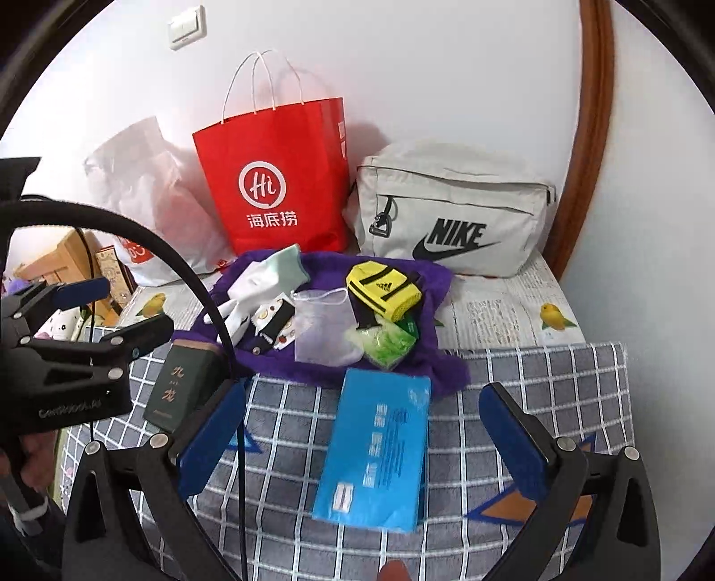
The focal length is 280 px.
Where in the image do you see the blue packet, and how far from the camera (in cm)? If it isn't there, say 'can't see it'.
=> [375, 452], 21 centimeters
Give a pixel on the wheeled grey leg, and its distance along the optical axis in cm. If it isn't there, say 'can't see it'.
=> can't see it
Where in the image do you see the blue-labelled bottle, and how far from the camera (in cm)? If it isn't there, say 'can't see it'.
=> can't see it
